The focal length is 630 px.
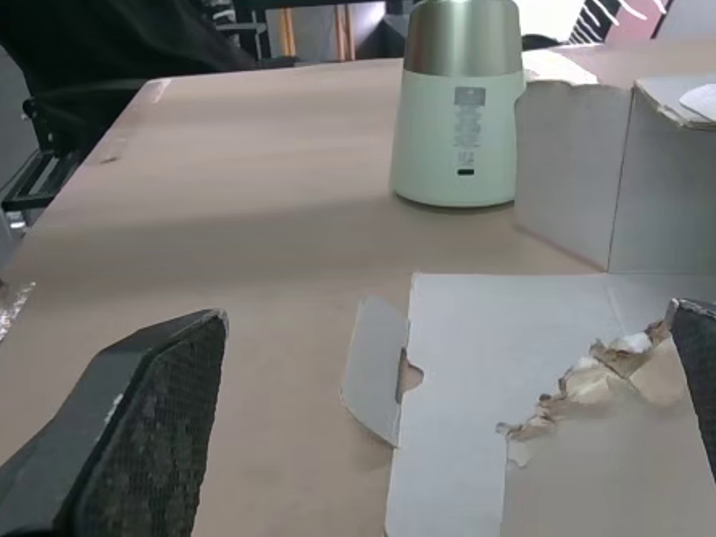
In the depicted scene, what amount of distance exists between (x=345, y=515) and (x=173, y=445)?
0.340 ft

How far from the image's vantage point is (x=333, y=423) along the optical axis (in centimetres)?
20.1

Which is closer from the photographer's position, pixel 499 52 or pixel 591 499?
pixel 591 499

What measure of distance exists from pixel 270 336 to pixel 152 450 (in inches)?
6.70

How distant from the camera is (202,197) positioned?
36.9 cm

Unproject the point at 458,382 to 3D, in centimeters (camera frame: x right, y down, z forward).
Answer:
(3.4, 3.8, 21.3)

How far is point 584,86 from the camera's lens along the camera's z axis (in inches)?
9.77

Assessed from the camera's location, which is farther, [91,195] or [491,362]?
[91,195]

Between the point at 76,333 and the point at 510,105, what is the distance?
231 mm

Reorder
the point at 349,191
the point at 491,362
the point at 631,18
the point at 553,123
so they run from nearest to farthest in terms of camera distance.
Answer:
the point at 491,362, the point at 553,123, the point at 349,191, the point at 631,18

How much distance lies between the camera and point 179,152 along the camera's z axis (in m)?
0.440

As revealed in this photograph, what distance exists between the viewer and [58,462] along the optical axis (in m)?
0.062

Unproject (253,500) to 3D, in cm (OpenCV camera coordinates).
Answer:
(-2.9, 6.4, 17.7)

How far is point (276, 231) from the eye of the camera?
32.4 centimetres

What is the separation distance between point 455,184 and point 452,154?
0.016 meters

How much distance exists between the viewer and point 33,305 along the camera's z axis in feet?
0.904

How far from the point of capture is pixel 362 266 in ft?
0.941

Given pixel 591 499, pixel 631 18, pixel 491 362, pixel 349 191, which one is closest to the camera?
pixel 591 499

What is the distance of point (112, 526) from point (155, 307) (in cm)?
21.3

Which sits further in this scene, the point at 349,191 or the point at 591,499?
the point at 349,191

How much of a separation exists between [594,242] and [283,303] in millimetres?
138

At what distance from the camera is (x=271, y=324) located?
250 mm

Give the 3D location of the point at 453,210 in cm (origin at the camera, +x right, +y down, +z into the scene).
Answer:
(5.1, -3.1, 33.6)
